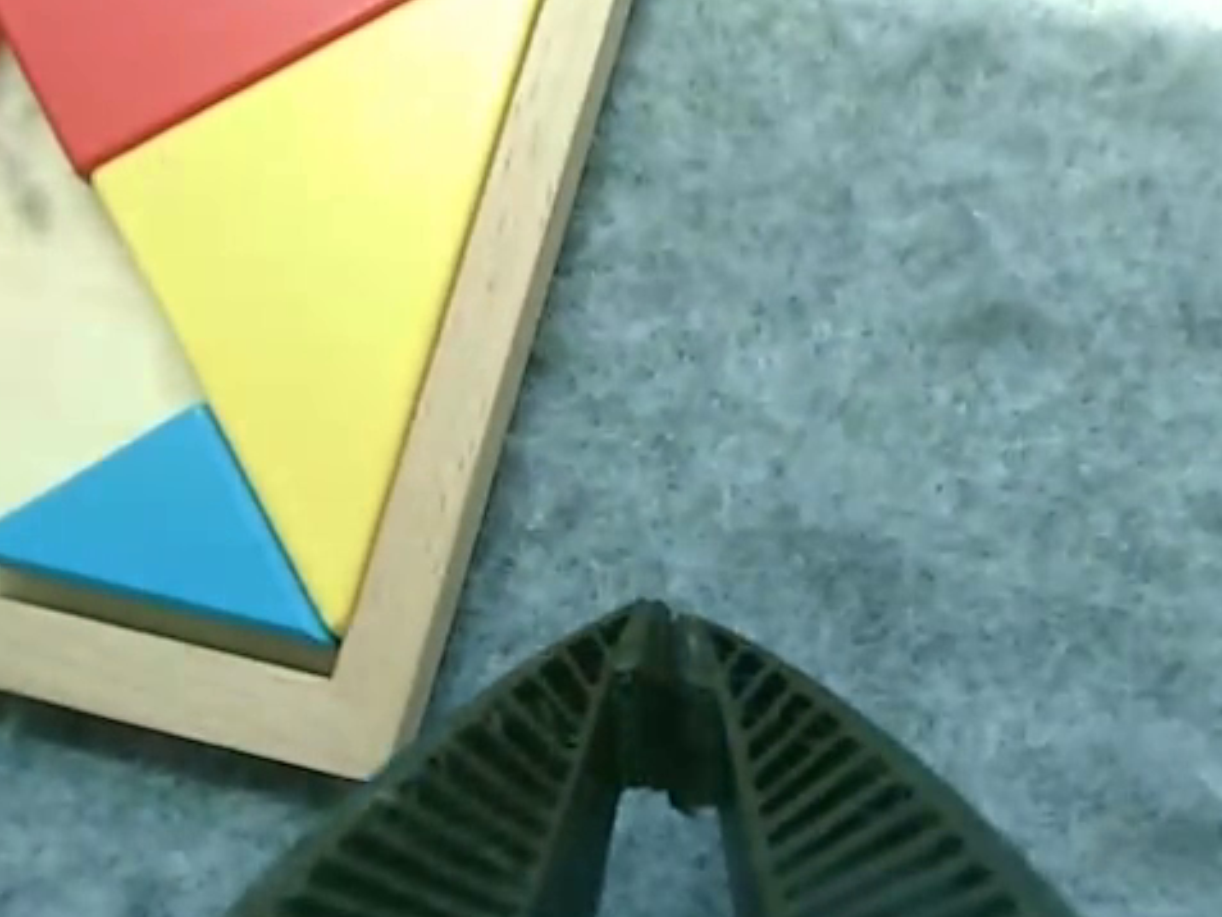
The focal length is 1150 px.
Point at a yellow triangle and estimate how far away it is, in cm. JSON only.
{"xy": [293, 221], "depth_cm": 14.1}
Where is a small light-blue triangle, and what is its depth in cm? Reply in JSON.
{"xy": [162, 523], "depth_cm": 13.3}
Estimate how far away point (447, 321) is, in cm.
13.9
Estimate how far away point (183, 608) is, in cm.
13.1
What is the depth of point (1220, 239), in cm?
14.8
